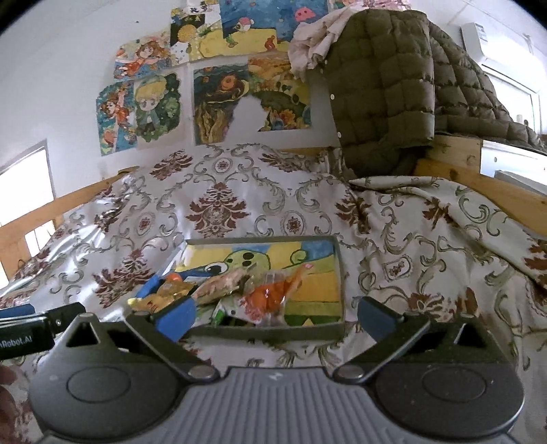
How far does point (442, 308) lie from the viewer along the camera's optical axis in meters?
0.284

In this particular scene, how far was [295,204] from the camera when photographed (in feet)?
2.132

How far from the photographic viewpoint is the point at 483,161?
0.384m

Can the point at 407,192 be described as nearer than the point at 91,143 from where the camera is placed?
Yes

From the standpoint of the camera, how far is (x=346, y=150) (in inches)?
32.55

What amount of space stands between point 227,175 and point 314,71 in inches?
25.62

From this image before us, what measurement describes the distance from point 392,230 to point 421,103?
0.332m

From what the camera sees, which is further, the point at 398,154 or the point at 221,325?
the point at 398,154

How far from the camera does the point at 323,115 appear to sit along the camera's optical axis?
1.047m

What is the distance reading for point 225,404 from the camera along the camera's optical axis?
0.145 feet

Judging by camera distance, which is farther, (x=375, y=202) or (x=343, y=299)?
(x=375, y=202)

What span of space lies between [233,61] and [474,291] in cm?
119.5

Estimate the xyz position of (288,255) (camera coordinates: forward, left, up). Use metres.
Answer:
(0.528, -0.024, -0.038)

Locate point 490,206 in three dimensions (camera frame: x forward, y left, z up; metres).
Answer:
(0.320, -0.370, 0.054)

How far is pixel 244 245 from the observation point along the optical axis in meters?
0.570

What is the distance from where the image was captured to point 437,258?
0.359m

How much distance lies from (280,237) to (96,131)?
121.8 centimetres

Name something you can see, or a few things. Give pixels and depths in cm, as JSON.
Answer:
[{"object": "shallow grey-rimmed tray", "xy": [267, 332], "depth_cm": 32.7}, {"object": "orange wrapper", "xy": [270, 293], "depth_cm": 35.3}]
